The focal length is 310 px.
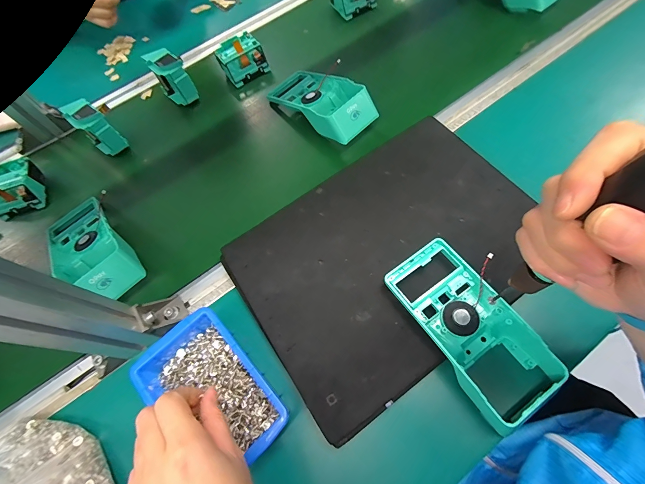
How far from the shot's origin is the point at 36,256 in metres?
0.45

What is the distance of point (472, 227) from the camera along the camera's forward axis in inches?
14.38

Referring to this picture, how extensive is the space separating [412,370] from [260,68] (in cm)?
54.5

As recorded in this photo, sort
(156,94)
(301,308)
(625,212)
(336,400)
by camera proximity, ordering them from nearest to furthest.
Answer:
(625,212) → (336,400) → (301,308) → (156,94)

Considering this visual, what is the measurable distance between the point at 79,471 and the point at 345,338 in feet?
0.97

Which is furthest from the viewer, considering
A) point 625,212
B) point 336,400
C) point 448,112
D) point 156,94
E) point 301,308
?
point 156,94

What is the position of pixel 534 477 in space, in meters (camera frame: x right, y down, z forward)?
(0.173, 0.192, 0.256)

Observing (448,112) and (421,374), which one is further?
(448,112)

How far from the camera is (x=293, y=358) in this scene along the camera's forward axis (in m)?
0.33

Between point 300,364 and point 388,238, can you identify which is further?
point 388,238

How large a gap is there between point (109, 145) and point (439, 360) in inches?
22.11

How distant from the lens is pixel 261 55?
0.55 metres

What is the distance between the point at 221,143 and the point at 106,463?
0.46 meters

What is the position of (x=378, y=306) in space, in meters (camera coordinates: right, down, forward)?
(0.061, 0.070, 0.341)

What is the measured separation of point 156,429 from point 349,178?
0.33 m

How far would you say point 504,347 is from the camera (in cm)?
33.8

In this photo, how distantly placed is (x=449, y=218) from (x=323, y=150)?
22.3 centimetres

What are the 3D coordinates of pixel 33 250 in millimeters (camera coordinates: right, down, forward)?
(-421, 12, 458)

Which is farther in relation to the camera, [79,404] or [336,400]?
[79,404]

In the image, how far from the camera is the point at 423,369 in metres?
0.32

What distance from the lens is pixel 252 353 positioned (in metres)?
0.37

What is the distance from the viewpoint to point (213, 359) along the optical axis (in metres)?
0.34

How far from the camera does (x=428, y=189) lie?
39.5 centimetres
